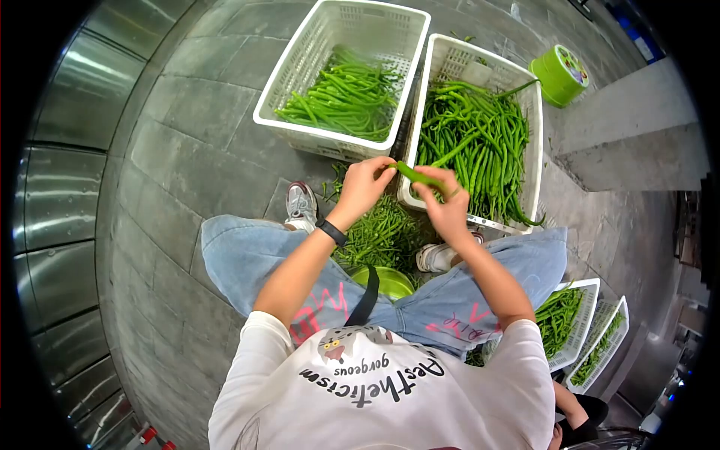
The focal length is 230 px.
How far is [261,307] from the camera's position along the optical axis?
317mm

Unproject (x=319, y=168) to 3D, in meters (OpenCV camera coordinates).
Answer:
(-0.166, -0.227, 0.794)

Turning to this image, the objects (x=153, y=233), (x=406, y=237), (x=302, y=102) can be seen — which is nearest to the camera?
(x=302, y=102)

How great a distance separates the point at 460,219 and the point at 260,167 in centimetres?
75.7

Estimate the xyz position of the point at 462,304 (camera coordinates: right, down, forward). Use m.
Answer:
(0.199, 0.150, 0.424)

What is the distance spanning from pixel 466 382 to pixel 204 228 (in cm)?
45.4

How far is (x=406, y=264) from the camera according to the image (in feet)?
2.56

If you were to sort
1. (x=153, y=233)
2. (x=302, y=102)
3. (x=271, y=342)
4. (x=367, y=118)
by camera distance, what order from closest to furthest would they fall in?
(x=271, y=342), (x=302, y=102), (x=367, y=118), (x=153, y=233)

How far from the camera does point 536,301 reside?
368 millimetres

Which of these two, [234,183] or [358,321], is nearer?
[358,321]

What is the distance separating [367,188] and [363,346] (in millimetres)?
234

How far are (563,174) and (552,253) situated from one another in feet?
2.43

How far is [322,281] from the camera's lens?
42.3cm

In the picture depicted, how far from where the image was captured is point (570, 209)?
29.71 inches

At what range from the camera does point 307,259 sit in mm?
332

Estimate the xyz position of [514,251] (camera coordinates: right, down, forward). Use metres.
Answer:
(0.301, 0.041, 0.394)

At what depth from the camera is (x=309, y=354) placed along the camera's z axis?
1.010 feet

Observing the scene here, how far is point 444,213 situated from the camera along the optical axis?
333 millimetres

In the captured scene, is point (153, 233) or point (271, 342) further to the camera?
point (153, 233)

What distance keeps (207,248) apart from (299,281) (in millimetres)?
172

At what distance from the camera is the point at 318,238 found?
1.115 ft

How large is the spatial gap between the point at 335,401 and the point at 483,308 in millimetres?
339

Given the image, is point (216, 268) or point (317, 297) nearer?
point (216, 268)
